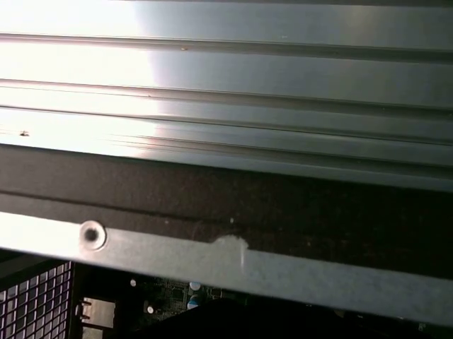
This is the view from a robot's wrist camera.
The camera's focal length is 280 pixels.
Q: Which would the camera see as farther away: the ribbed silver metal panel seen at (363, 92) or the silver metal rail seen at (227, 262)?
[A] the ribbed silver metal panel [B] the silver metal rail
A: [A] the ribbed silver metal panel
